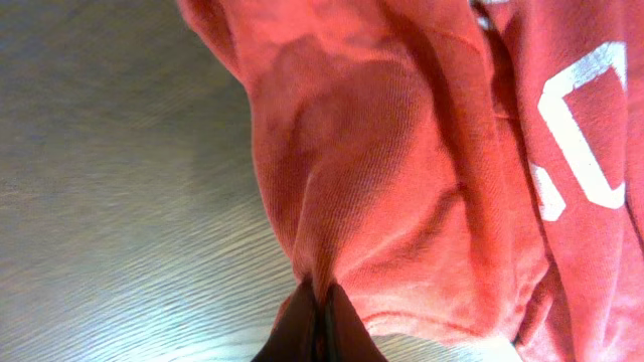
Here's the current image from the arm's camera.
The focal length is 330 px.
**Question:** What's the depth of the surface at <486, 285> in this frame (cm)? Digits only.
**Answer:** 13.6

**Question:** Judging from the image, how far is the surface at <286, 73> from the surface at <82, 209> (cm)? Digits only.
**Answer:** 12.1

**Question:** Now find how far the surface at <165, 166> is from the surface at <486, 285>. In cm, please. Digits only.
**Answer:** 14.9

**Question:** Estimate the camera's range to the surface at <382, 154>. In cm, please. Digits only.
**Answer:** 11.4

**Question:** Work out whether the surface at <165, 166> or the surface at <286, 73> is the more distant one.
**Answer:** surface at <165, 166>

